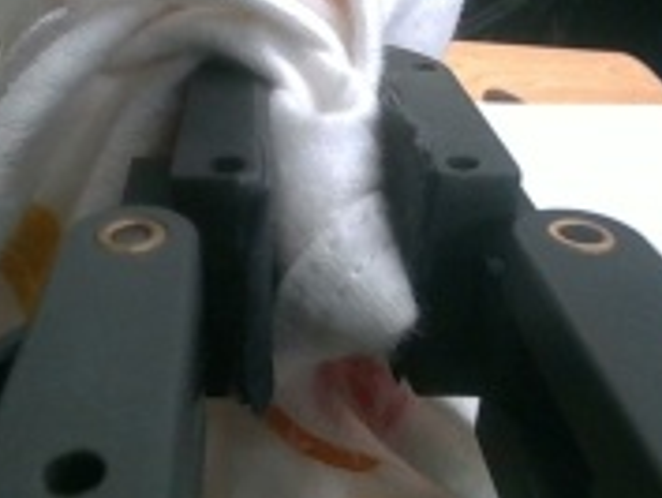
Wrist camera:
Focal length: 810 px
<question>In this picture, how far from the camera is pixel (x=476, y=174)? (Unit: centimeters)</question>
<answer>8.4 cm</answer>
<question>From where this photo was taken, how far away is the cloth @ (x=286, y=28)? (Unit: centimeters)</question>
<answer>10.0 cm</answer>
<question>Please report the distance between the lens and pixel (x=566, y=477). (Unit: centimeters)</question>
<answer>7.5 cm</answer>
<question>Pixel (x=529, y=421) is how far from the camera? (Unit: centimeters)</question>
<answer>8.2 cm</answer>
